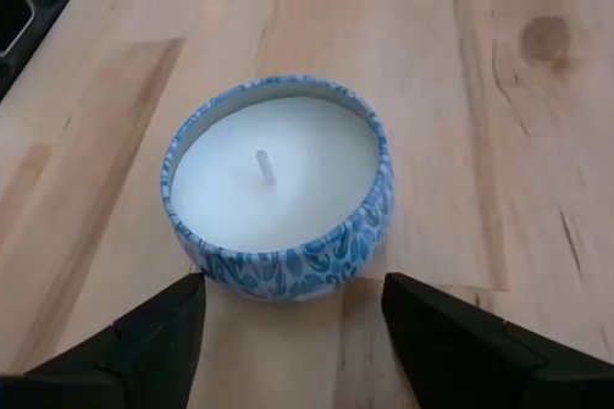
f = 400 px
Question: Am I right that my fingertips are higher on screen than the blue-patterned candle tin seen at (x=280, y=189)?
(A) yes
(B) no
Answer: (B) no

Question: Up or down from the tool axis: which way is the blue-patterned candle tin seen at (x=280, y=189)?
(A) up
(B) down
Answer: (A) up

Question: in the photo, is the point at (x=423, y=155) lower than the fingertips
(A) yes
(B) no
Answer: (B) no

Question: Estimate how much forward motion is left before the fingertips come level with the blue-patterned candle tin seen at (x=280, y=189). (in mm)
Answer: 6 millimetres

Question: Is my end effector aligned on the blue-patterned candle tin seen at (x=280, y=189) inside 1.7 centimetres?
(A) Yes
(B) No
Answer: (B) No

